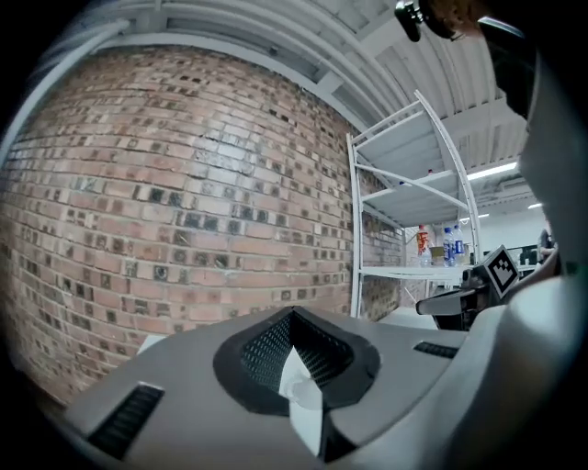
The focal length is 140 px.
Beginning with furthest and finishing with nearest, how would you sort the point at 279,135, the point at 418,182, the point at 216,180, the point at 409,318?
1. the point at 409,318
2. the point at 279,135
3. the point at 418,182
4. the point at 216,180

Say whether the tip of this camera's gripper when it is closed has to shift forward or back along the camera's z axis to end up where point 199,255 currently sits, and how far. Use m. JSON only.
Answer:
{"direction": "forward", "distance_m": 0.289}

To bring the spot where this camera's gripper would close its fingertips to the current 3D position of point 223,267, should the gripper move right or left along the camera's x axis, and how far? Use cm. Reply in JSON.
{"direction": "left", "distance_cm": 24.7}

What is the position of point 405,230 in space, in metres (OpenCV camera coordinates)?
(1.210, -0.027, 1.270)

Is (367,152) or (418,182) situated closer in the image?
(418,182)

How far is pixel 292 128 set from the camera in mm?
678

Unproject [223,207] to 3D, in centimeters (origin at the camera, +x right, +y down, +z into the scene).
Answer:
(-25.1, -9.4, 45.9)

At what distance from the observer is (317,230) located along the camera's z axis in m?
0.671

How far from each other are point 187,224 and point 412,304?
2.037 meters

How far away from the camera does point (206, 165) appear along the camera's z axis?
434 millimetres

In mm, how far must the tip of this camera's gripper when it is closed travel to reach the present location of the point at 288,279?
469

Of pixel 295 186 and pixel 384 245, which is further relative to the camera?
pixel 384 245

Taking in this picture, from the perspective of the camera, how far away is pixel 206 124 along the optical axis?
1.427 feet

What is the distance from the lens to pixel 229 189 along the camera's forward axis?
47.4 centimetres

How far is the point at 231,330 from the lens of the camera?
6.8cm

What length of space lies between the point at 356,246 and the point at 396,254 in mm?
830

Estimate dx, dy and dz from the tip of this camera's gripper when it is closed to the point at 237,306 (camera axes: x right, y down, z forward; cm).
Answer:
(-20.8, 20.5, 32.8)

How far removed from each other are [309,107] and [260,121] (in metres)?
0.489

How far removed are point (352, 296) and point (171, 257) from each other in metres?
0.847

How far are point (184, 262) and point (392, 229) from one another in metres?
1.580

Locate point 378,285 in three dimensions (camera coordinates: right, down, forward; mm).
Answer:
(671, 411, 961)

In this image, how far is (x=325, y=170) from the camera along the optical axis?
0.770 metres

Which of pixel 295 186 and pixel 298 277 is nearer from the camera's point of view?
pixel 298 277

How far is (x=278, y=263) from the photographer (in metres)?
0.544

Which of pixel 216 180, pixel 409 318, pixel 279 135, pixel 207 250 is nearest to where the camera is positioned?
pixel 207 250

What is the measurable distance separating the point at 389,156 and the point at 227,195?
45.30 inches

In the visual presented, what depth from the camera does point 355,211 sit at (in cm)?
78.5
